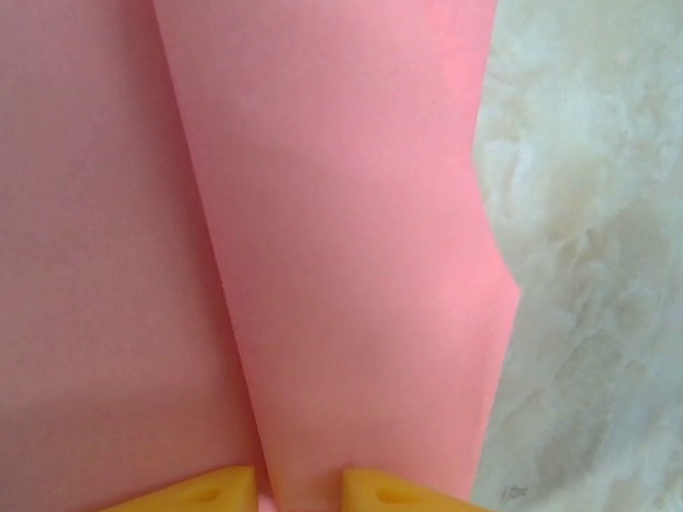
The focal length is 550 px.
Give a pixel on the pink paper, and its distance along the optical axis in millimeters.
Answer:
(329, 232), 90 millimeters

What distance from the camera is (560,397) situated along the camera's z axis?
161 millimetres

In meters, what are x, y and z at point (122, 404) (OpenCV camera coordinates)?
(-0.031, 0.021, 0.073)

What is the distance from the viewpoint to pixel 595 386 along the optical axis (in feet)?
0.575

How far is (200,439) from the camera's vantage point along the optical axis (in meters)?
0.083

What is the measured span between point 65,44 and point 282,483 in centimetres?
7.5

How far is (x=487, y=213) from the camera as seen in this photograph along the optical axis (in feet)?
0.393

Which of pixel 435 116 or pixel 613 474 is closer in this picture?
pixel 435 116

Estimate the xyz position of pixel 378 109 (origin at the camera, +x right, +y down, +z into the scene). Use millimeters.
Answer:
(6, -24, 93)

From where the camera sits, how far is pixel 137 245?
71mm

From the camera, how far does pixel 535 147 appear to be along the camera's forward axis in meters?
0.126

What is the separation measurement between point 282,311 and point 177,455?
2.8 centimetres

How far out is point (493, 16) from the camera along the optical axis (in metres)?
0.108

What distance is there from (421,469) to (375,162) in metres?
0.068

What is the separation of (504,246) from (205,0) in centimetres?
8.3

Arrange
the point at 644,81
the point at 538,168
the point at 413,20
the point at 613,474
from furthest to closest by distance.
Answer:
the point at 613,474
the point at 644,81
the point at 538,168
the point at 413,20

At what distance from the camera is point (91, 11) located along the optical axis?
62 millimetres

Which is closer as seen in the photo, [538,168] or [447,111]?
[447,111]
